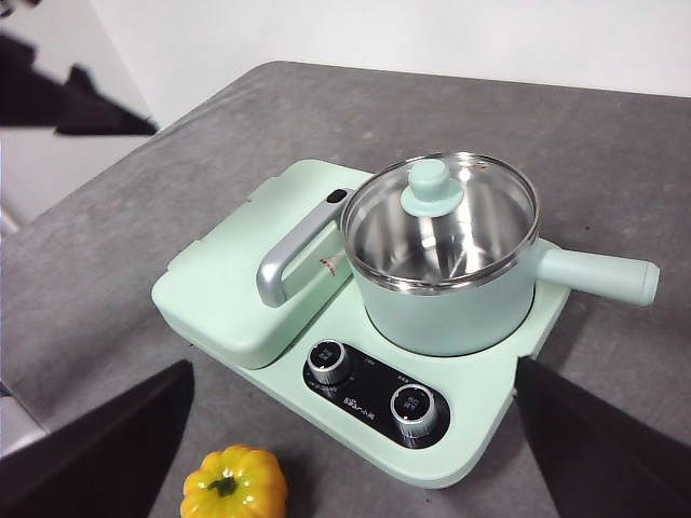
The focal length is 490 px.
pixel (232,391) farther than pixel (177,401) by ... 38.3 cm
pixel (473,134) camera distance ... 71.1 cm
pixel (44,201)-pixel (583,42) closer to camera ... pixel (583,42)
